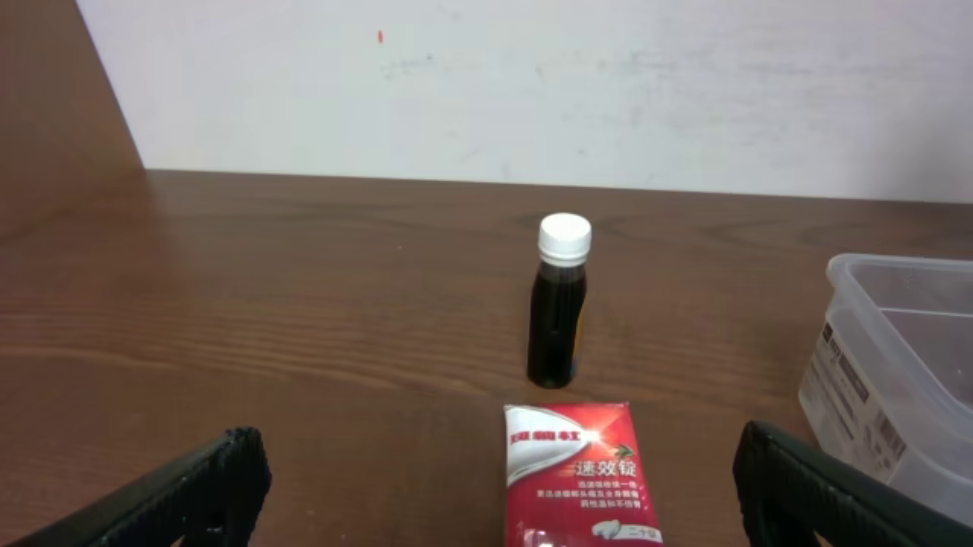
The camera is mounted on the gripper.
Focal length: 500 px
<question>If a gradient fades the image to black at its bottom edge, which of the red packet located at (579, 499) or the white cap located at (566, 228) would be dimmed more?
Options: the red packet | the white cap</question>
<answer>the red packet</answer>
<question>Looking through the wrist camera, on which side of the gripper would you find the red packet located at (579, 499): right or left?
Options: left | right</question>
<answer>right</answer>
